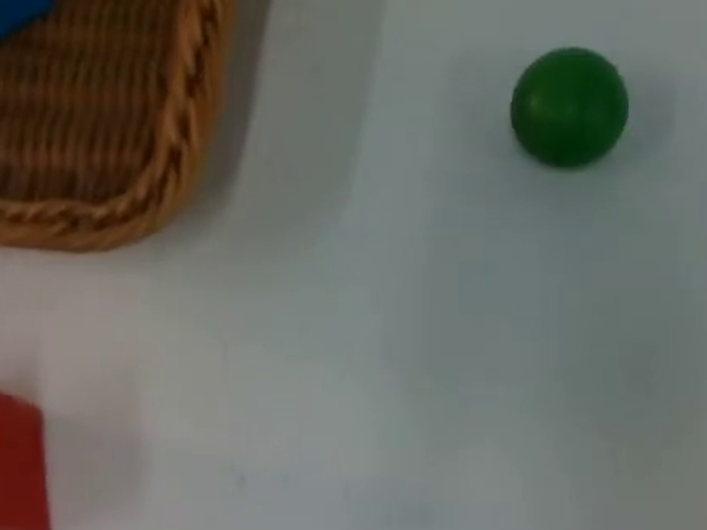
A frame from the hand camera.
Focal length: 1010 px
Jaw opening for the green ball @ (569, 107)? (in centimetres)
4.3 centimeters

please estimate depth for the green ball @ (569, 107)
(in centimetres)
37.0 centimeters

For this image, determine the depth of the basket @ (87, 142). (in centimetres)
39.2 centimeters

